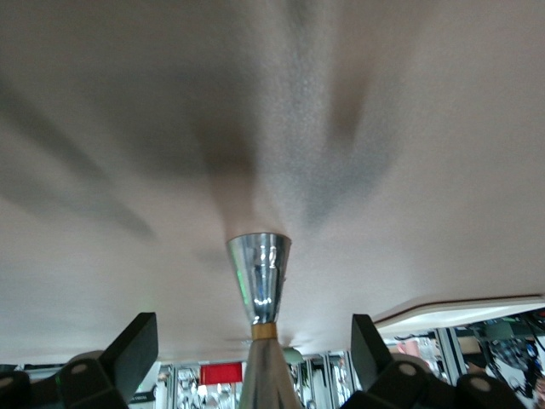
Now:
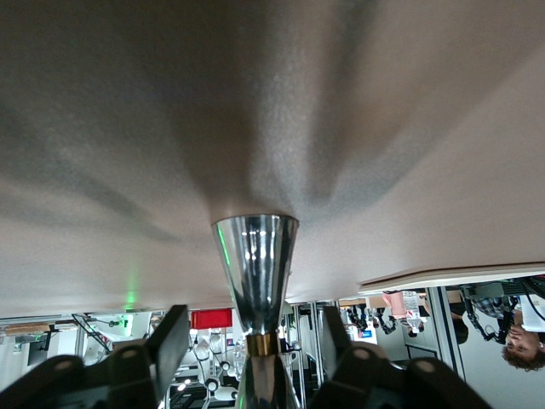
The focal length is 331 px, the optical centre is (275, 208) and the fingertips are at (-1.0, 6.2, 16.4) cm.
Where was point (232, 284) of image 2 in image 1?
[241, 293]
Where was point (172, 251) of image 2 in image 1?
[191, 272]
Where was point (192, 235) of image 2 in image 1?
[208, 254]
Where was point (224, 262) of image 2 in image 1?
[236, 277]
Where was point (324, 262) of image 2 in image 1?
[326, 289]
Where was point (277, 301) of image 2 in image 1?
[275, 301]
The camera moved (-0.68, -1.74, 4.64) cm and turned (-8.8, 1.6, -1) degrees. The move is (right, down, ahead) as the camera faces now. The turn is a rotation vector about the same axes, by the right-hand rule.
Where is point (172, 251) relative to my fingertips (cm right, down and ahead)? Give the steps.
Match in image 1: (191, 272)
Lens distortion: small
With the camera's turn undone = (191, 272) rotated by (8.8, -1.6, 1) degrees = (182, 219)
Shift in y = 219 - 251 = -32 px
Pixels from centre = 219 - 208 = 11 px
Depth = (focal length * move down - pixels from centre * move ahead) / shift = (331 * (-1.74) - 11 * 4.64) / (-32) = (-575.94 - 51.04) / (-32) = -626.98 / (-32) = 19.6 cm
Right of the camera = (x - centre x) * depth / focal length = (172 - 275) * 19.6 / 331 = -6.1 cm
Down from the camera = (y - centre y) * depth / focal length = (251 - 208) * 19.6 / 331 = 2.5 cm
From the fingertips = (right, down, depth) - fingertips = (-6.1, 2.5, 19.6) - (-1.0, 6.2, 16.4) = (-5.1, -3.7, 3.2) cm
Would the fingertips close on that exact spot? no
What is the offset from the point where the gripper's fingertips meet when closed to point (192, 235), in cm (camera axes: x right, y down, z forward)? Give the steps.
Match in image 1: (208, 254)
Lens distortion: small
With the camera's turn undone = (208, 254) rotated by (8.8, -1.6, 1) degrees = (199, 202)
Shift in y = 202 - 235 = -33 px
Pixels from centre = 202 - 208 = -6 px
Depth = (focal length * move down - pixels from centre * move ahead) / shift = (331 * (-1.74) - (-6) * 4.64) / (-33) = (-575.94 - (-27.84)) / (-33) = -548.1 / (-33) = 16.6 cm
Right of the camera = (x - centre x) * depth / focal length = (192 - 275) * 16.6 / 331 = -4.2 cm
Down from the camera = (y - centre y) * depth / focal length = (235 - 208) * 16.6 / 331 = 1.4 cm
From the fingertips = (right, down, depth) - fingertips = (-4.2, 1.4, 16.6) - (-1.0, 6.2, 16.4) = (-3.2, -4.8, 0.2) cm
Would the fingertips close on that exact spot? no
